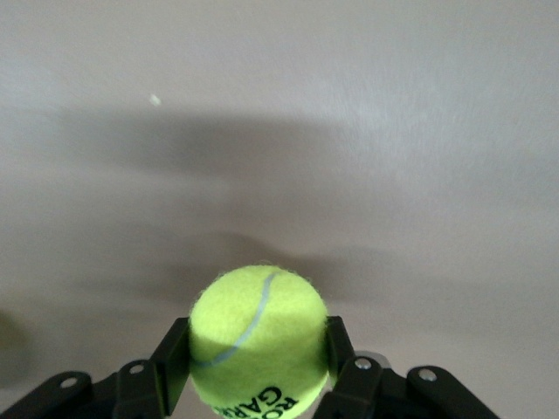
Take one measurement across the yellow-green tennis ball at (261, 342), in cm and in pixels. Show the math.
True span ~ 5.5 cm
Opposite edges: (189, 342), (324, 342)
Apparent span = 324 - 189 = 135 px
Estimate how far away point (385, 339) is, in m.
0.225
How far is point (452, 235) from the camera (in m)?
0.207
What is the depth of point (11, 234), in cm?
22.4
